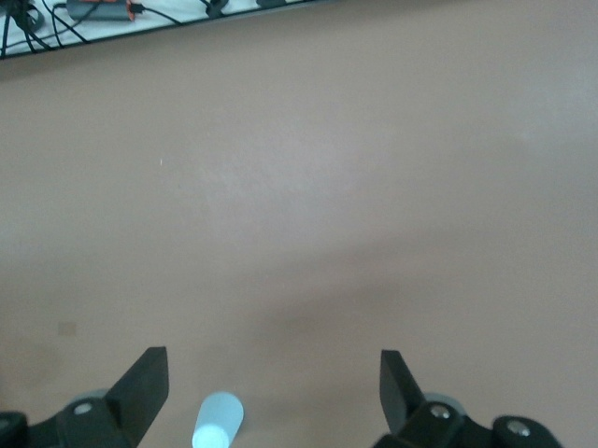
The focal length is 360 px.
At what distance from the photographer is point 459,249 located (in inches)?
24.03

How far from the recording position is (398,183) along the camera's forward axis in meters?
0.604

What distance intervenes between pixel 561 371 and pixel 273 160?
61.8 cm

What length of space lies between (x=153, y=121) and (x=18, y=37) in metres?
0.249

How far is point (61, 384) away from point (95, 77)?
1.721ft

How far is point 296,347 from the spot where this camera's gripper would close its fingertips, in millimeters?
478

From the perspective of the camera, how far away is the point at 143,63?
589 millimetres

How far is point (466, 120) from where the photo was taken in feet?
1.964

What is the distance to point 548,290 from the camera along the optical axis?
615 millimetres

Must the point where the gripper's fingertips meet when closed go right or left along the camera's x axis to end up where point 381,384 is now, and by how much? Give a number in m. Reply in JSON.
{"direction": "right", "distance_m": 0.043}

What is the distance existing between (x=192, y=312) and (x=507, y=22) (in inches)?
28.09

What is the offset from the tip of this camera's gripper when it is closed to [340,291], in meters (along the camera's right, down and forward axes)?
(0.077, 0.053, 0.449)

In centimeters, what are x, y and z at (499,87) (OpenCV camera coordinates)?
(32.9, -23.0, 59.6)

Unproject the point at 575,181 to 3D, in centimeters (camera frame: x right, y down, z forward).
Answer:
(46.3, -7.4, 60.6)

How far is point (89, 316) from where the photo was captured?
613 mm

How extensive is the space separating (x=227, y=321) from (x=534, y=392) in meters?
0.549

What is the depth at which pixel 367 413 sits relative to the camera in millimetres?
625

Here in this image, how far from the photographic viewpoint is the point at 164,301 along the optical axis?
0.613m

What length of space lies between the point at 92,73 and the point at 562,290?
2.861 feet

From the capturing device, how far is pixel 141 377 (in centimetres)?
12.5

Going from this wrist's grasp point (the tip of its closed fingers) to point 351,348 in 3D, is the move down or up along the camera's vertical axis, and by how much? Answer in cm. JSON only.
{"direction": "down", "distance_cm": 15.2}

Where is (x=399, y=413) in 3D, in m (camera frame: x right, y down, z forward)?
(0.033, 0.062, 0.119)
